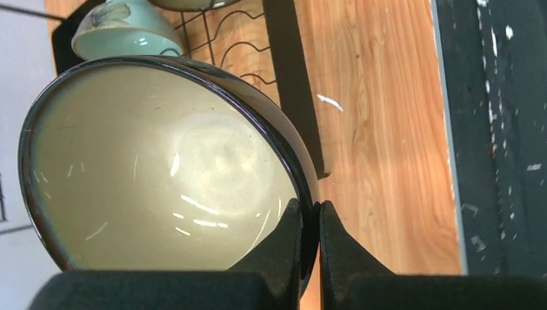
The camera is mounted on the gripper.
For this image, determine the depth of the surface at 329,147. 38.2 cm from the camera.
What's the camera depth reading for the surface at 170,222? Looks like 19.2 cm.
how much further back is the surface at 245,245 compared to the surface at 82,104 by 3.2 cm
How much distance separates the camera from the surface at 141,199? The surface at 141,199 sits about 18.9 cm away.
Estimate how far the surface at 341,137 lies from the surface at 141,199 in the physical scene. They're about 22.8 cm apart.
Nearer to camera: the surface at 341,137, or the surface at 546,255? the surface at 546,255
